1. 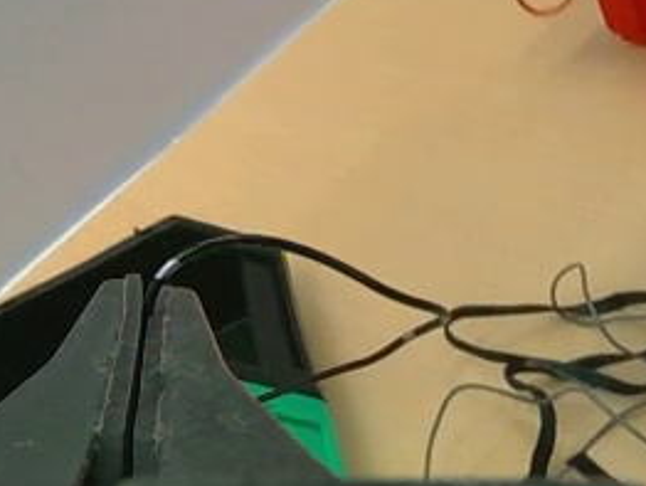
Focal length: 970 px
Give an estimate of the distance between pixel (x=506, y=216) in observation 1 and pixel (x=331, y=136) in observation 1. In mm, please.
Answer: 161 millimeters
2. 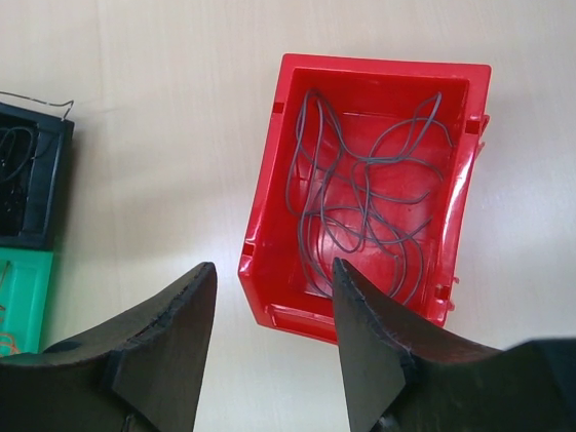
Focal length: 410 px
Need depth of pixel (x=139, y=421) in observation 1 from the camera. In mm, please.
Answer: 91 millimeters
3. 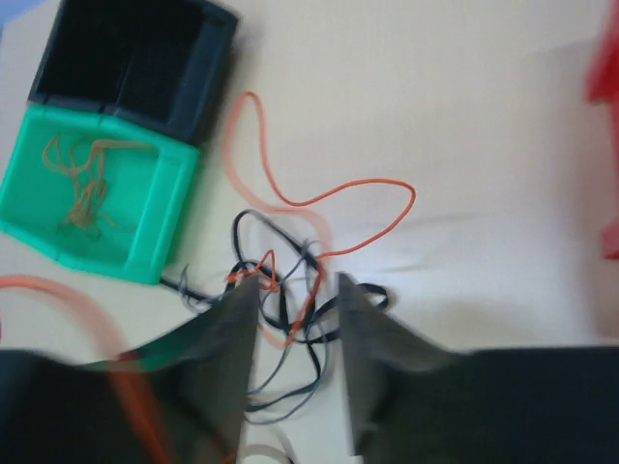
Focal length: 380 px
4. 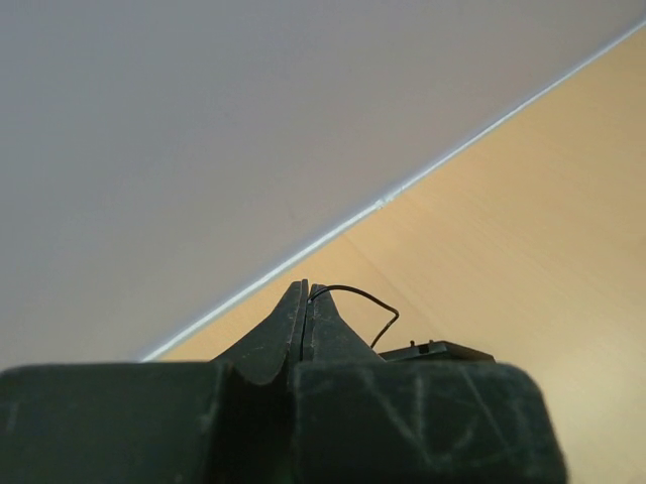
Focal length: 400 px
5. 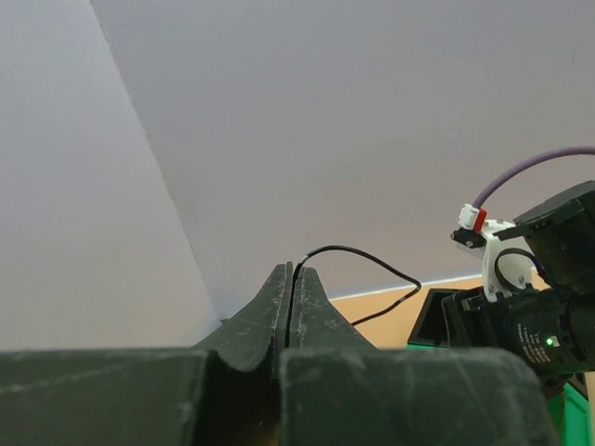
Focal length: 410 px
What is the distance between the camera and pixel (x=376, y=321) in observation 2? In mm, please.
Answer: 88 millimeters
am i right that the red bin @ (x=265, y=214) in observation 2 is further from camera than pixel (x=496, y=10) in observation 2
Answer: No
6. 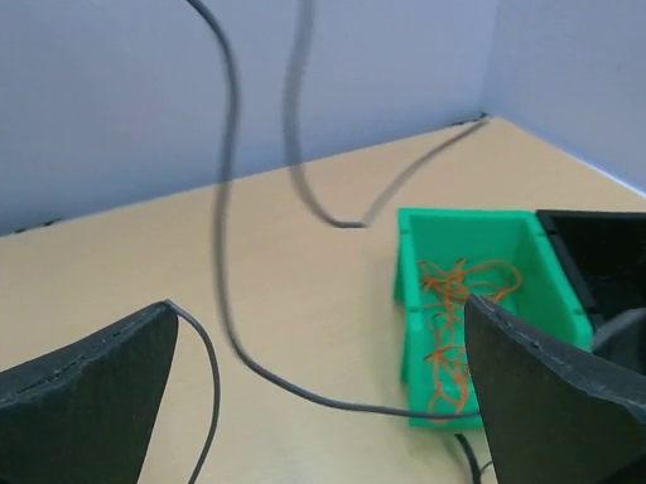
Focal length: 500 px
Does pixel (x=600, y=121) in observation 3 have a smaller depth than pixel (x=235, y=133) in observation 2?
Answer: Yes
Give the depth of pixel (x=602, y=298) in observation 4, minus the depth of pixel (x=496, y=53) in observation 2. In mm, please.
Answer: 74 millimeters
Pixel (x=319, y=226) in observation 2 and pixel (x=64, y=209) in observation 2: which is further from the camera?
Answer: Pixel (x=64, y=209) in observation 2
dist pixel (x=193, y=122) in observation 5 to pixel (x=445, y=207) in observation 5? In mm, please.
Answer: 425 millimeters
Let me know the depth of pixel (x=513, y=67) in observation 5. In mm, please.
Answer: 562 millimeters
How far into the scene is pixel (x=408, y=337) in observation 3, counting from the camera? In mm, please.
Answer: 86 millimeters
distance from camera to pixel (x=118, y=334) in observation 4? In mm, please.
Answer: 404 millimeters
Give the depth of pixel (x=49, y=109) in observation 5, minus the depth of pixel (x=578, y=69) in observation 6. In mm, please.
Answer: -148 millimeters
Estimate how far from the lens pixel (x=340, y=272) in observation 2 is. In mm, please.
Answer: 130 millimeters
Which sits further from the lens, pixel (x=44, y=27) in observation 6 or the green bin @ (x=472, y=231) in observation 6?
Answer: Pixel (x=44, y=27) in observation 6
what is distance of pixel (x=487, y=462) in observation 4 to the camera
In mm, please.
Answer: 30 millimeters
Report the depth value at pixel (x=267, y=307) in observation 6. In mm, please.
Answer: 455 millimeters
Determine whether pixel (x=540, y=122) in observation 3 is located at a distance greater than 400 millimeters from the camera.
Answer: No
